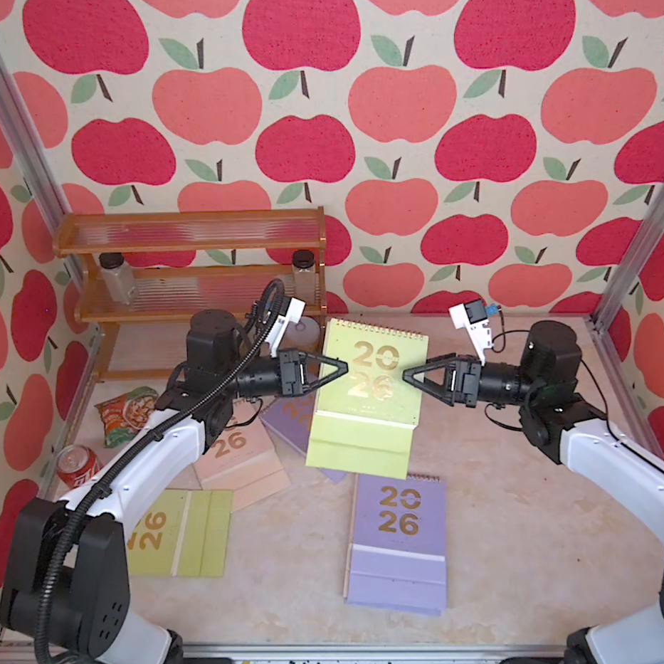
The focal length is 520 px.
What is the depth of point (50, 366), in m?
1.043
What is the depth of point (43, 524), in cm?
44.7
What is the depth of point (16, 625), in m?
0.452
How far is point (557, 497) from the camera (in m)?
0.944
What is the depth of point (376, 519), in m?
0.868
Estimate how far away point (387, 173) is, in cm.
100.7
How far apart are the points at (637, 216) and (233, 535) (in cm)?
100.5
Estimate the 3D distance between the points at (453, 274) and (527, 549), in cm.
60.3
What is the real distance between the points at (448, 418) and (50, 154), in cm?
91.1
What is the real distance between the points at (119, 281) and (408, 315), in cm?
65.2
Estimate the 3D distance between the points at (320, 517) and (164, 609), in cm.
29.0
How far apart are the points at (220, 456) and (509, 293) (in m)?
0.757
